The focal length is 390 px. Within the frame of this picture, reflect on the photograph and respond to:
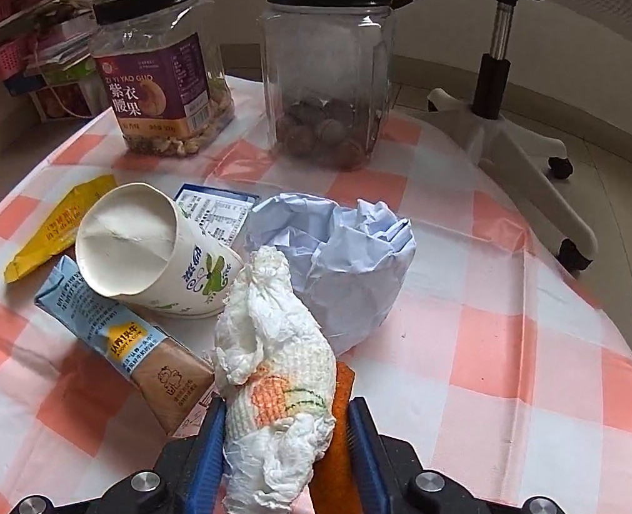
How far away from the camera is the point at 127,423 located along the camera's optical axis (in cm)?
17.6

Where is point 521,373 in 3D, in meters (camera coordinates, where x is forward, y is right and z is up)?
(0.192, 0.120, -0.062)

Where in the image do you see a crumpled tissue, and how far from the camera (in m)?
(275,382), 0.101 m

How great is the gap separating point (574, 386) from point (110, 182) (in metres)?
0.387

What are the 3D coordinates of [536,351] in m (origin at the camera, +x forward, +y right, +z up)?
(0.201, 0.134, -0.052)

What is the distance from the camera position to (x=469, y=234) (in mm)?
264

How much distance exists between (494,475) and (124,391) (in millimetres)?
206

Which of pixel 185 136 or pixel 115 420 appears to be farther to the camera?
pixel 185 136

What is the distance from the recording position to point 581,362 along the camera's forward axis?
0.644 feet

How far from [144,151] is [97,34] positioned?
132mm

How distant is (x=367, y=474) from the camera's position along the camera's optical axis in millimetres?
82

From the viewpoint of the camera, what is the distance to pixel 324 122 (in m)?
0.305

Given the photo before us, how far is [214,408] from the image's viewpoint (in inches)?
3.99

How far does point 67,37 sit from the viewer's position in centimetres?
80.2

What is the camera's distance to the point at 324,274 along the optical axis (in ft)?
0.544

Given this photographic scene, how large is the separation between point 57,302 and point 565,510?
292 millimetres

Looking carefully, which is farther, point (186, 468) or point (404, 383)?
point (404, 383)

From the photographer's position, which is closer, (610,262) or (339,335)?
(339,335)
